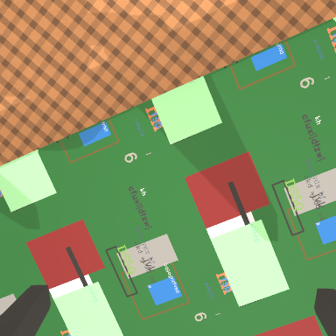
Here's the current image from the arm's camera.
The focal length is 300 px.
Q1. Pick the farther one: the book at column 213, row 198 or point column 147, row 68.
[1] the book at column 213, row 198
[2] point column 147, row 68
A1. 2

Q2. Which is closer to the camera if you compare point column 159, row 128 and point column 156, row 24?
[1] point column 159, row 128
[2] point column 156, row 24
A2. 1

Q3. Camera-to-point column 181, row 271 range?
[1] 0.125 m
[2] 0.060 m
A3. 1

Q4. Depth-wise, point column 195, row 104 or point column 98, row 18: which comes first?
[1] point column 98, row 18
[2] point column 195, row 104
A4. 2

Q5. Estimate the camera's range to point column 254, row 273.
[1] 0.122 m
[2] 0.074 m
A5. 1

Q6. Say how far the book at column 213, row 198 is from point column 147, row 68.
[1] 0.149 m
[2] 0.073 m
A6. 2

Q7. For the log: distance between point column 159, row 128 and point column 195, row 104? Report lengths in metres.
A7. 0.017 m

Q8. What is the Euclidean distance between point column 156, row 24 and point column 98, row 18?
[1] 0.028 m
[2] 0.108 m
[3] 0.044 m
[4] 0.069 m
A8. 1

